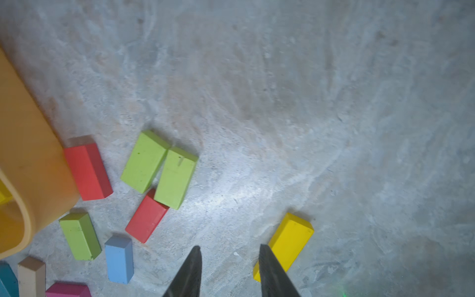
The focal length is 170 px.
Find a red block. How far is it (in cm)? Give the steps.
Pixel: (146, 216)
Edge pixels: (137, 208), (158, 223)
Span in pixels = √((158 − 137)² + (223 − 208)²) = 26 px
True span ≈ 2.9 cm
Depth = focal length × true span ÷ span in pixels = 170 × 2.9 ÷ 26 = 19.0 cm
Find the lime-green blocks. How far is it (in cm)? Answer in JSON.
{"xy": [143, 162], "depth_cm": 17.6}
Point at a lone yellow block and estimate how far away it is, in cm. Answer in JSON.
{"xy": [285, 246], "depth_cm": 18.6}
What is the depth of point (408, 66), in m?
0.141
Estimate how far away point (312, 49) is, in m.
0.146
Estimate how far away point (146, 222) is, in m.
0.198
